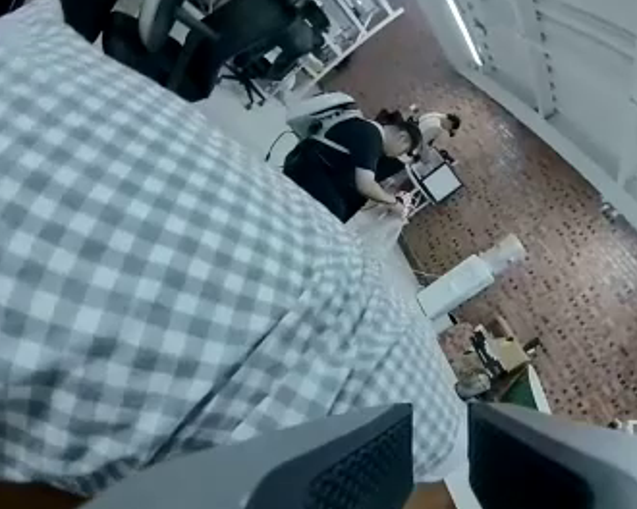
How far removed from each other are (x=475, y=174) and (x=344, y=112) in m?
2.48

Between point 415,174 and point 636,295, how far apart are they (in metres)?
2.98

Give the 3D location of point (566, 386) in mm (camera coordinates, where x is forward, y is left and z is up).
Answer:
(2072, -2383, -1401)

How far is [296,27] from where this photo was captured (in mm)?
2274

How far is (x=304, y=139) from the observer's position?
1.76 meters

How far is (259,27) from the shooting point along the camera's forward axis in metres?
1.25

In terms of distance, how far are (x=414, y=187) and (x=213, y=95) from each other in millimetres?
2498

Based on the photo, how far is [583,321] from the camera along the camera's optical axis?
2119 mm

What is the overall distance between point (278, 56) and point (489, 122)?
285.2 cm

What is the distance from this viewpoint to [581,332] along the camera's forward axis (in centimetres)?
210.6

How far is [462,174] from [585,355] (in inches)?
106.14

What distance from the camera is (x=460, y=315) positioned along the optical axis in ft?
9.67

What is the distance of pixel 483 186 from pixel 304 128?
101.40 inches

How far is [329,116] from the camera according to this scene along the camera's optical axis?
1.68 m

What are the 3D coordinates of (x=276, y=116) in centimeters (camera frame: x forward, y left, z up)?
(311.0, 49.9, 143.9)

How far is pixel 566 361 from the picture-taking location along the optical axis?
213.6 cm

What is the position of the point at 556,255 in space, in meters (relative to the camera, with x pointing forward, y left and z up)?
(2.452, -2.517, 0.004)

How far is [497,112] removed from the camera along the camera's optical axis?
336.8cm
